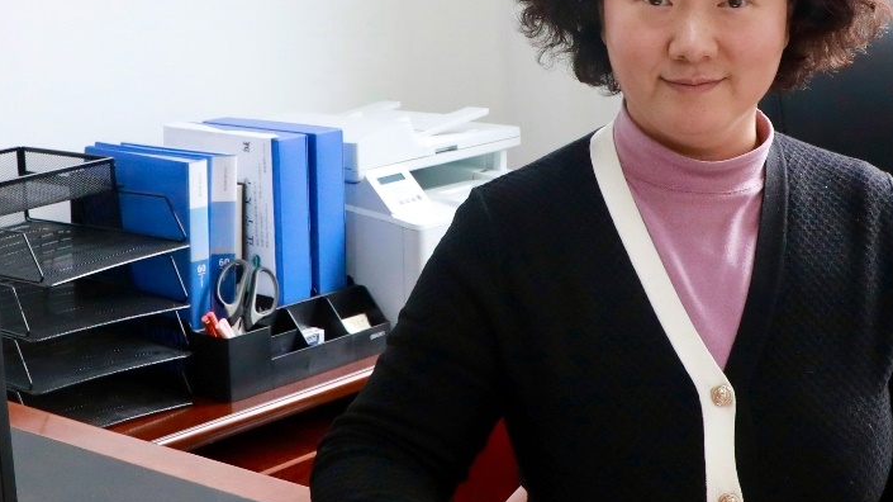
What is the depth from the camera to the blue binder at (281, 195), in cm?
192.0
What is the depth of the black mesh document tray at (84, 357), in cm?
169.0
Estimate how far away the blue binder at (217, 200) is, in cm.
186.6
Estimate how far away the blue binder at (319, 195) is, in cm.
197.2
